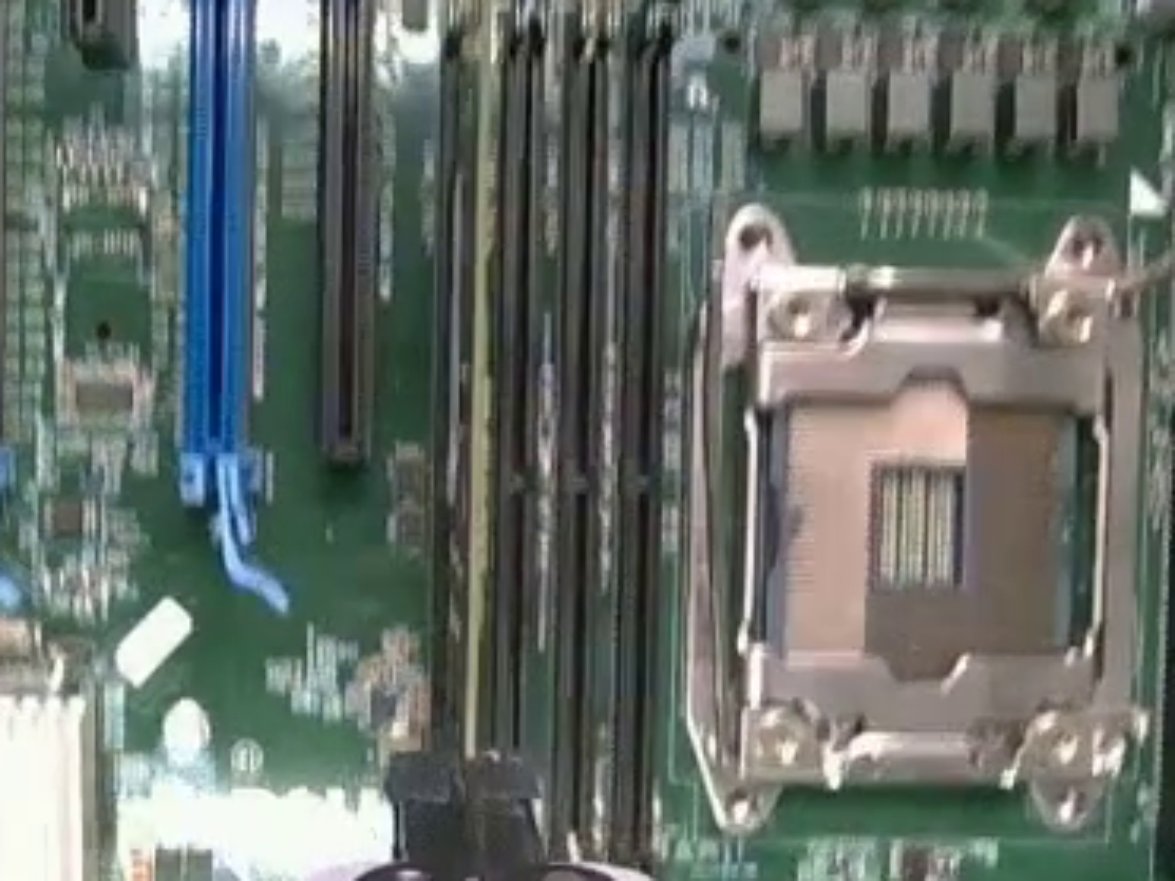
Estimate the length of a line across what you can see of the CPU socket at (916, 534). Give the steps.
Actual size ≈ 8.5 cm
Edges: (916, 270), (916, 784)
Apparent size = 784 - 270 = 514 px
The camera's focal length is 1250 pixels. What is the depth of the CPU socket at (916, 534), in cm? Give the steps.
Depth = focal length * actual size / apparent size = 1250 * 8.5 / 514 = 20.7 cm
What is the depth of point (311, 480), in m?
0.207
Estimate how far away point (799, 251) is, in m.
0.207
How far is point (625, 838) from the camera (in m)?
0.206
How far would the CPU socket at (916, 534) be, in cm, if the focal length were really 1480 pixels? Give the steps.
Depth = focal length * actual size / apparent size = 1480 * 8.5 / 514 = 24.5 cm
